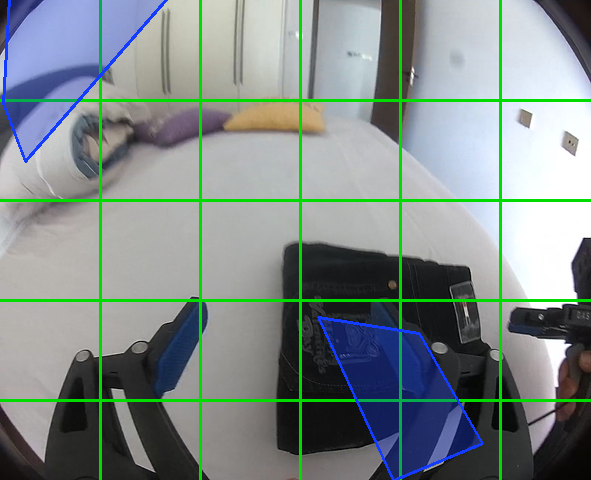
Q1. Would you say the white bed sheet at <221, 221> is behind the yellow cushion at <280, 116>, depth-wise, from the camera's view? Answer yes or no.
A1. no

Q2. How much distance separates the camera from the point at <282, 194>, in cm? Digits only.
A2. 50.2

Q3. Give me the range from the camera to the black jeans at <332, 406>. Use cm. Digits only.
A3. 16.7

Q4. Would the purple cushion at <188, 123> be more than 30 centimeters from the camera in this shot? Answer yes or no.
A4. yes

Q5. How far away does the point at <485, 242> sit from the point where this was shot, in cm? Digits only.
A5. 38.4

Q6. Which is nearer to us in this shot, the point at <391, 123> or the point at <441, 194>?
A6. point at <441, 194>

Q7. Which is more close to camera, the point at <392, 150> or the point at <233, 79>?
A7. point at <392, 150>

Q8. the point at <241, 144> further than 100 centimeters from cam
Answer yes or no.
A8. no

